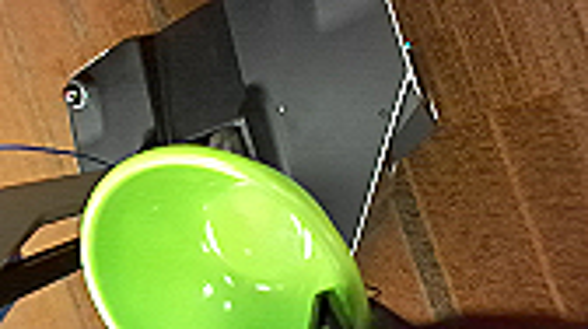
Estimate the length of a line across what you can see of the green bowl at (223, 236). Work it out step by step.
True size ≈ 10.8 cm
Opposite edges: (82, 236), (341, 236)
Size in the image = 341 − 82 = 259 px
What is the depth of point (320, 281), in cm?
14.4
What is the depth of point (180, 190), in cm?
16.2
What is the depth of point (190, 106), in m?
0.56
